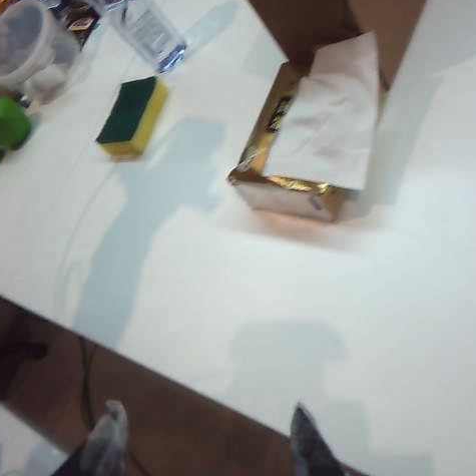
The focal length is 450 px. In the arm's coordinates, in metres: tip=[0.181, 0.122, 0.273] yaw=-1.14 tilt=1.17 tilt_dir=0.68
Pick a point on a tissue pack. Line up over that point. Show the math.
Tissue pack: pixel (319, 199)
Spot straight below the gripper: below the image
Error right in the image ~ -0.052 m
Error up in the image ~ 0.205 m
Image right, in the arm's axes = (cos(yaw), sin(yaw)) = (cos(-1.14), sin(-1.14)) = (0.418, -0.909)
Image up, in the arm's axes = (-sin(yaw), cos(yaw)) = (0.909, 0.418)
Move = error right * image right + error up * image up = -0.052 * (0.418, -0.909) + 0.205 * (0.909, 0.418) = (0.165, 0.133) m
Target = tip + move = (0.181, 0.122) + (0.165, 0.133) = (0.346, 0.255) m
Distance to move = sqrt(0.165**2 + 0.133**2) = 0.212 m
Lined up before the move (within 0.02 m)? 0.212 >= 0.02, so no
